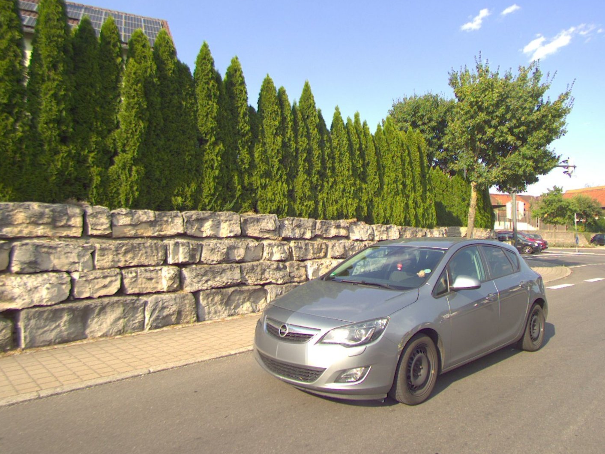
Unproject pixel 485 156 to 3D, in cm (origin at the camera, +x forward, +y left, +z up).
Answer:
(1677, -722, 268)

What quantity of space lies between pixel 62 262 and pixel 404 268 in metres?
4.73

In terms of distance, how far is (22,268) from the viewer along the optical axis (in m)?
5.56

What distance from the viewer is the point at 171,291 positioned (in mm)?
7060

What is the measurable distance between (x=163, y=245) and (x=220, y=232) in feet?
4.19

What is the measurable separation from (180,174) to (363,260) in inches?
162

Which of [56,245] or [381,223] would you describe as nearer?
[56,245]

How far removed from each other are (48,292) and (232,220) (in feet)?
11.1

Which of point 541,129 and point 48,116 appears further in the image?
point 541,129

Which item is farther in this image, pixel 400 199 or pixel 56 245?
pixel 400 199

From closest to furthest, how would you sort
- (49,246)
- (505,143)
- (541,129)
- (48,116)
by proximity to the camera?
(49,246), (48,116), (541,129), (505,143)

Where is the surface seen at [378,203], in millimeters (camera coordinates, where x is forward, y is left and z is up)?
(12199, -2196, 635)

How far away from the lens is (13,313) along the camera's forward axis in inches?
219

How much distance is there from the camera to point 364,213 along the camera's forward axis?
11.6m

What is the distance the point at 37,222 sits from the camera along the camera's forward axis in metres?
5.93

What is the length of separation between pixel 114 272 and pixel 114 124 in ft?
8.01

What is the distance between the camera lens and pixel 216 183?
8.33 m

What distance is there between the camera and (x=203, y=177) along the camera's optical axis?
8210 mm

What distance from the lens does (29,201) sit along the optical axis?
5915 millimetres

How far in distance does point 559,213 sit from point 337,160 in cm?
4753

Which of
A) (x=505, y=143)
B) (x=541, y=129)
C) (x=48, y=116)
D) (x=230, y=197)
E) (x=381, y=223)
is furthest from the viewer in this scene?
(x=505, y=143)

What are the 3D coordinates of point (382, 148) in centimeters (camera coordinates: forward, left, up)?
(1282, -243, 229)

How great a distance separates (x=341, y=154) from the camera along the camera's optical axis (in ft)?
36.9
